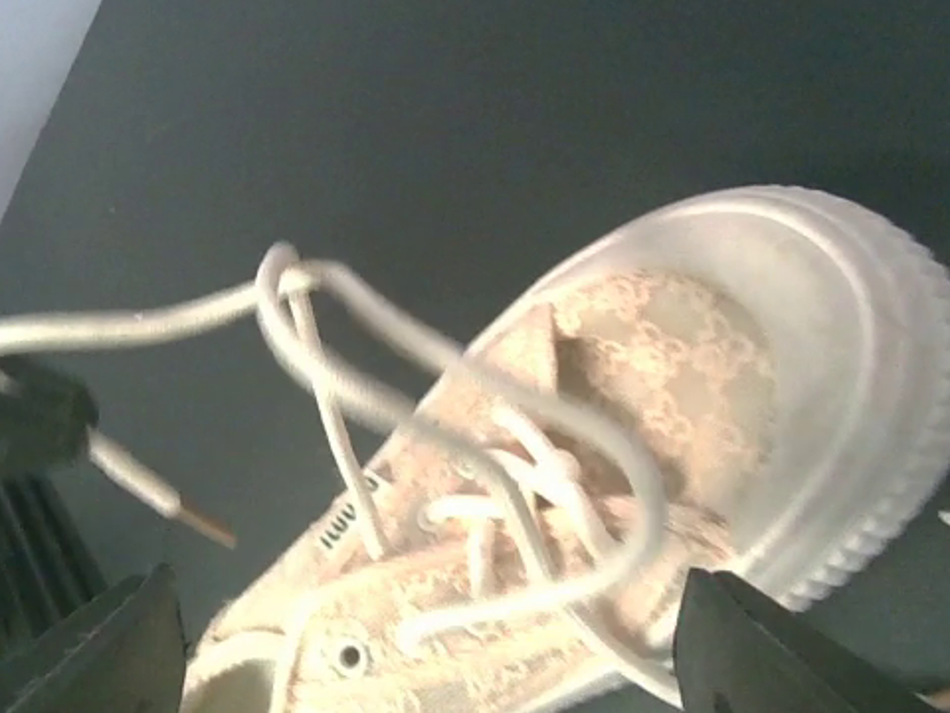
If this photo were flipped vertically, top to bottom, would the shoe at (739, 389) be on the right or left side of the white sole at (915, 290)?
left
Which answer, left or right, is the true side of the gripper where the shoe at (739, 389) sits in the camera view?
right
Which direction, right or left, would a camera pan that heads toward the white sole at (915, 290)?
right
